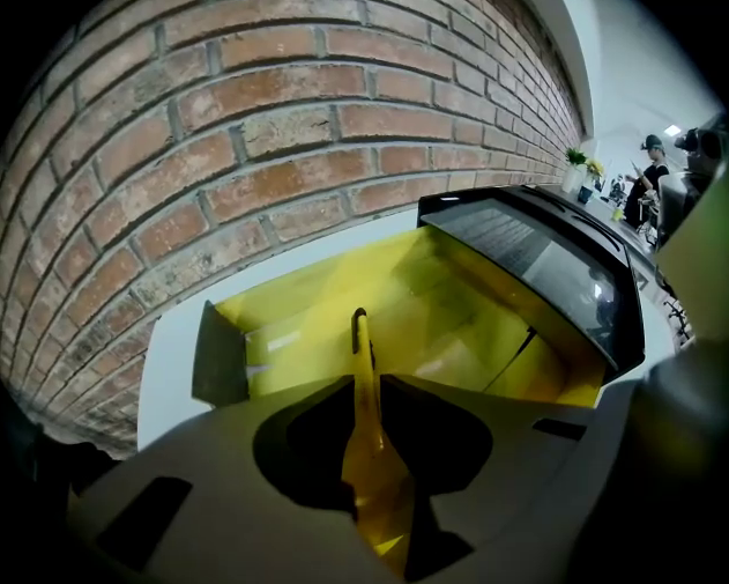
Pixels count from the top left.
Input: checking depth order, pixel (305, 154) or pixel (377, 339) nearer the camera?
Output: pixel (377, 339)
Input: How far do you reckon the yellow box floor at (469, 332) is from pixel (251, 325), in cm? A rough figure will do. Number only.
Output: 19
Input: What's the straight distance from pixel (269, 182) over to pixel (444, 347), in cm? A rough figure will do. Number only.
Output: 26
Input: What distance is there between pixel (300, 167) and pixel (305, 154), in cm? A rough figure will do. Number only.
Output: 2
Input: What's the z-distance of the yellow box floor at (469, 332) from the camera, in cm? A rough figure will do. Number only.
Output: 13
